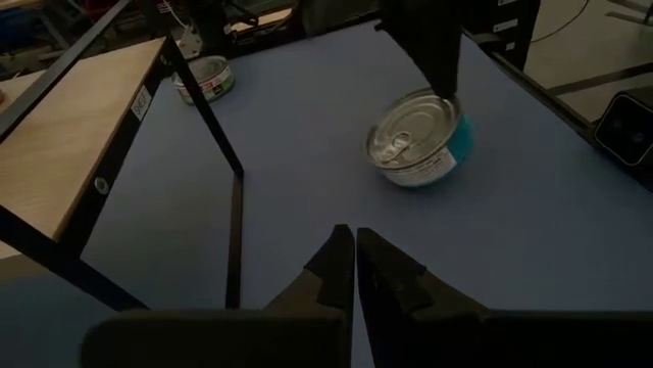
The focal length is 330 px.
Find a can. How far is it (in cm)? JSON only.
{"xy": [418, 144], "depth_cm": 26.3}
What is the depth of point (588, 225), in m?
0.24
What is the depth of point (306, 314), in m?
0.04
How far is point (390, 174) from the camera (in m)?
0.27
